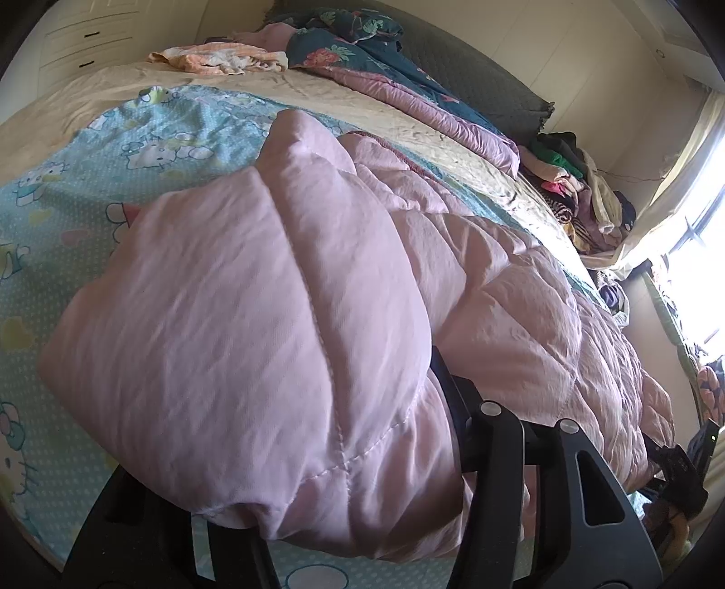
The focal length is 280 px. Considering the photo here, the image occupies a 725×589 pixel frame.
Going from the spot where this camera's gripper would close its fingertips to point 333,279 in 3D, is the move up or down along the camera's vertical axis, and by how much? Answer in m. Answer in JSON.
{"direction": "up", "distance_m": 0.037}

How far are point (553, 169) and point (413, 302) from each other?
1876mm

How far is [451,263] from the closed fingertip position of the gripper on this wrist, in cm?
6.9

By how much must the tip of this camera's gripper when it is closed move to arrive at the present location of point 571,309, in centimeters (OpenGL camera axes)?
(14.0, 2.1, -1.8)

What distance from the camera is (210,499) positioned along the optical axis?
0.041 m

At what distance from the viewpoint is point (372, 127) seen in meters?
0.611

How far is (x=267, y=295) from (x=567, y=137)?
7.649 ft

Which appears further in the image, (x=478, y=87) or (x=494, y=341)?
(x=478, y=87)

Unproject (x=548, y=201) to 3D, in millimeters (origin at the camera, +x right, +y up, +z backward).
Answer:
(1166, 545, -1404)

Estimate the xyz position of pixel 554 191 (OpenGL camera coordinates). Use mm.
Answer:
(1202, 604, -1368)

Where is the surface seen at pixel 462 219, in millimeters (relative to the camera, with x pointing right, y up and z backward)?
(70, 48, -181)

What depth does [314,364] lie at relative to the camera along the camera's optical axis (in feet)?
0.204

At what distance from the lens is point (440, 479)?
6.1 cm

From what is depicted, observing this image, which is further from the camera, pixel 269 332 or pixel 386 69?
pixel 386 69

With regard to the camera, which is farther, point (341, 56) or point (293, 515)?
point (341, 56)

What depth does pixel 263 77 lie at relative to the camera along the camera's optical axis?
656 mm

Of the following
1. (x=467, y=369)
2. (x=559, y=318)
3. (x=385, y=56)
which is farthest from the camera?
(x=385, y=56)

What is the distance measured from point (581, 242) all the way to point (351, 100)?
5.573ft

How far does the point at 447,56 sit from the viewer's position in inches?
52.63

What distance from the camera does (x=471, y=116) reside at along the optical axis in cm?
108.3

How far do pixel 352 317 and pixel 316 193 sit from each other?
41 millimetres

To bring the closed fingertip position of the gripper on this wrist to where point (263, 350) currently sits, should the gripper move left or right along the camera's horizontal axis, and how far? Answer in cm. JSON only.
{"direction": "left", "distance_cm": 2.2}

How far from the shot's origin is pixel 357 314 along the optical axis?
70mm

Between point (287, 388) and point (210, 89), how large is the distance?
647mm

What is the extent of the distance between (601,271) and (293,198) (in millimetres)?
2028

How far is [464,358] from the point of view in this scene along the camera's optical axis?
113 millimetres

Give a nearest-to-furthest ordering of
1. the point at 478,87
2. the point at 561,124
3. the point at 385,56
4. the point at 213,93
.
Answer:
the point at 213,93
the point at 385,56
the point at 478,87
the point at 561,124
